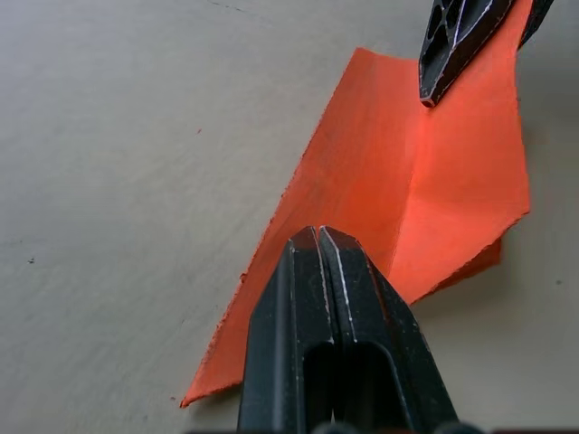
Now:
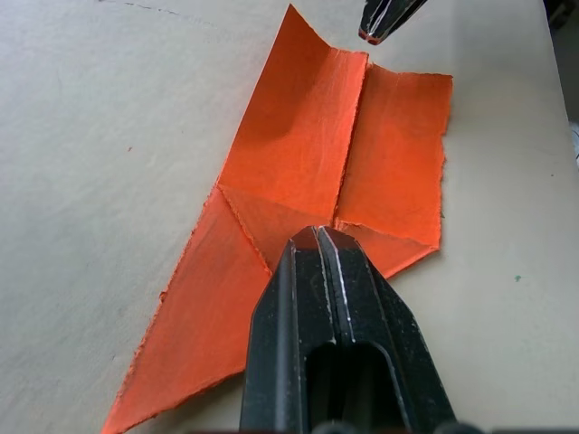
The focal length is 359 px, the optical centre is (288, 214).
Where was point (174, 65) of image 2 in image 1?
[240, 58]
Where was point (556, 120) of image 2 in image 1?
out of view
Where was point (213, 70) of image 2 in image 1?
[276, 65]
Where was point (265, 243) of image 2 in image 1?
hidden
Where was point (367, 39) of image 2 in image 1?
moved
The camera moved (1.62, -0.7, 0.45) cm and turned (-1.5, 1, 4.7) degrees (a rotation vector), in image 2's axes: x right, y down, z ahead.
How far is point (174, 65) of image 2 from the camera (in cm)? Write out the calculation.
Same point in image 1: (240, 58)
Lens distortion: small
Corrected for the turn = (240, 58) rotated by (1.5, -1, -4.7) degrees = (220, 51)
Shift in x = 220 - 174 = 46 px
Pixels from centre = 220 - 288 = -68 px
Depth = (focal length * move right - pixels from centre * move ahead) / shift = (359 * 1.62 - (-68) * 0.45) / 46 = (581.58 - (-30.6)) / 46 = 612.18 / 46 = 13.3 cm
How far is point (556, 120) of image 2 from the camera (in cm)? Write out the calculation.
Same point in image 1: out of view, so can't triangulate
Depth by eye ≈ 14.7 cm
